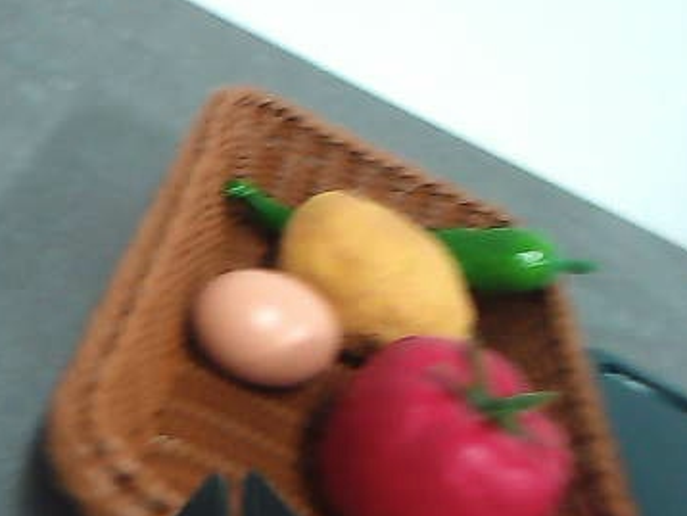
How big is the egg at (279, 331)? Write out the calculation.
Actual size ≈ 6.0 cm
Edge pixels: (194, 303), (338, 351)
Apparent size = √((338 − 194)² + (351 − 303)²) = 152 px
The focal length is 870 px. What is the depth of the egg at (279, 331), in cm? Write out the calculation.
Depth = focal length × actual size ÷ apparent size = 870 × 6.0 ÷ 152 = 34.3 cm
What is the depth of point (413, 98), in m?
0.716
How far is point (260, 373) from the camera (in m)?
0.332
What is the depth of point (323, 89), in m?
0.697
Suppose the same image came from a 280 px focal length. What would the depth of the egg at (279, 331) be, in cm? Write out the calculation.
Depth = focal length × actual size ÷ apparent size = 280 × 6.0 ÷ 152 = 11.1 cm
